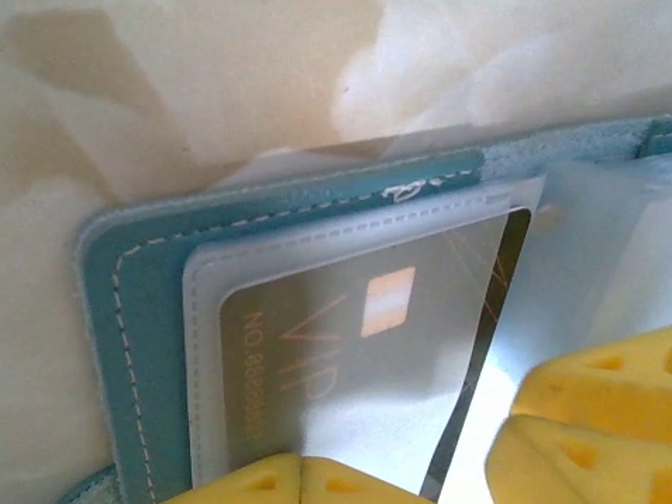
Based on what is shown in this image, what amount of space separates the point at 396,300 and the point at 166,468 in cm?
4.2

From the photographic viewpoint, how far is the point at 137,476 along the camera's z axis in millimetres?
75

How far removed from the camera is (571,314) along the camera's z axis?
0.103 metres

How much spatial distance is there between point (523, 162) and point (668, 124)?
42 mm

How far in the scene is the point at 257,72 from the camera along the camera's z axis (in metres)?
0.061

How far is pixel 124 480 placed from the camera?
0.246ft

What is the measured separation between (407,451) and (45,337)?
0.075 m

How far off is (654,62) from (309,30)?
74 millimetres

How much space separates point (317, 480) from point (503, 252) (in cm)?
4.9

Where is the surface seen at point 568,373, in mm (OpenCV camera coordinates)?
(40, 21, 98)

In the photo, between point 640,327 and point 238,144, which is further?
point 640,327

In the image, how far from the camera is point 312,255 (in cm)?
7.2

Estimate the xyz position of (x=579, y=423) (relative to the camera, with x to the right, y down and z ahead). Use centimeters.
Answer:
(4.3, 3.0, 9.9)

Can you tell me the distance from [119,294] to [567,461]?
6.7cm

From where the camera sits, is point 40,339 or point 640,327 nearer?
point 40,339

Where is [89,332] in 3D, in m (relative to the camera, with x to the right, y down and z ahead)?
(-0.029, 0.010, 0.063)

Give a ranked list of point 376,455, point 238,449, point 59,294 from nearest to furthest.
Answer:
point 59,294, point 238,449, point 376,455

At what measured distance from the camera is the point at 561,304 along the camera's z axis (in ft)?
0.337

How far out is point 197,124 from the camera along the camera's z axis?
6.0cm

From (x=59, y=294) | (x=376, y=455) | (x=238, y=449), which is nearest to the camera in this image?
(x=59, y=294)

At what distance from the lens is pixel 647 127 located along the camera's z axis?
0.110 meters

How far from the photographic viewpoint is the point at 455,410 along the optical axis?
11.2cm

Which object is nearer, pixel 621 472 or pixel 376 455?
pixel 621 472
